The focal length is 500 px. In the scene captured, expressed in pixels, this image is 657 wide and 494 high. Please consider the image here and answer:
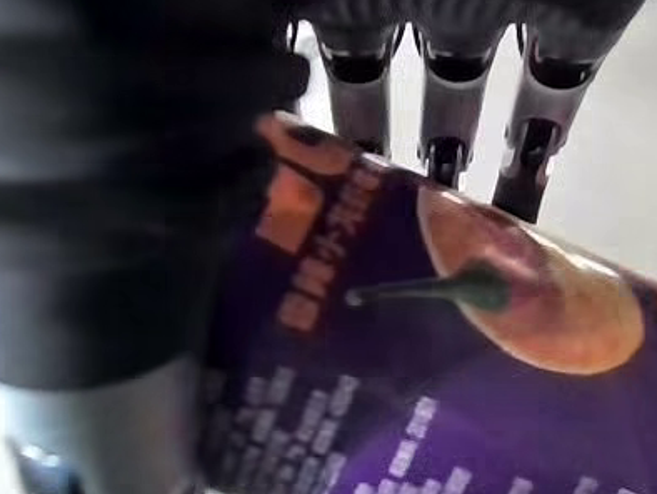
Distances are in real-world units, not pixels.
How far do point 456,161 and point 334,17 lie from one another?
8.4cm

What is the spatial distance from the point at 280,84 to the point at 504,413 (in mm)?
61

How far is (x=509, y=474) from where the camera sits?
7.8cm

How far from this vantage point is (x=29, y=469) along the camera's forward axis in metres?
0.07

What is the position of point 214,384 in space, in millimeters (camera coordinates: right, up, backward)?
(-18, -22, -82)

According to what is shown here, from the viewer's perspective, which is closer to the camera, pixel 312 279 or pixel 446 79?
pixel 312 279

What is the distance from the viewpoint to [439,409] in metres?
0.08

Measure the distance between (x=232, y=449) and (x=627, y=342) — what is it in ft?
0.24

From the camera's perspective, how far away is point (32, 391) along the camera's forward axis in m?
0.06

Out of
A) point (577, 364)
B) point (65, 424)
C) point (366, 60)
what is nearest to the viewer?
point (65, 424)

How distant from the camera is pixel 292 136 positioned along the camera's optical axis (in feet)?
0.33

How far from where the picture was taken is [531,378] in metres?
0.08

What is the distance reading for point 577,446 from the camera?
0.08 m

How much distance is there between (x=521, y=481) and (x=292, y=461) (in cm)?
3.7

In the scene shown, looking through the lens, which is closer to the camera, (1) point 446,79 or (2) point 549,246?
(2) point 549,246

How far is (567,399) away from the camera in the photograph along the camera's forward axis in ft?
0.27

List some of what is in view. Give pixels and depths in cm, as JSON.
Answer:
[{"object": "chip can", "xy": [546, 411], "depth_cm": 8.0}]

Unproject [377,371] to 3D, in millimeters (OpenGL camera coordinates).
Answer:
(8, -20, -81)
